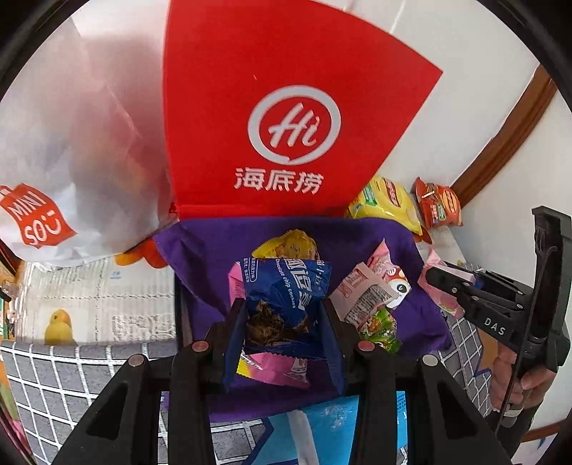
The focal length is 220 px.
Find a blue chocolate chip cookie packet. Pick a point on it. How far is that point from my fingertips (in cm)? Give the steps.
Where the fingertips would meet: at (281, 306), depth: about 13.1 cm
Blue chocolate chip cookie packet: at (285, 291), depth: about 11.2 cm
Ahead = object depth - fingertip depth = 11.2 - 13.1 = -1.9 cm
Right of the fingertips: about 0.2 cm
Down from the fingertips: about -1.3 cm
Total distance = sqrt(ahead^2 + right^2 + down^2) = sqrt((-1.9)^2 + 0.2^2 + (-1.3)^2) = 2.3 cm
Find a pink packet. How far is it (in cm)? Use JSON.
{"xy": [445, 300], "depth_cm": 16.8}
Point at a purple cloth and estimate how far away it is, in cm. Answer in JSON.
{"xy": [201, 250], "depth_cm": 23.8}
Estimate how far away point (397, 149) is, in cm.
34.8
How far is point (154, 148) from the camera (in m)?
0.205
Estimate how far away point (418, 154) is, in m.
0.368
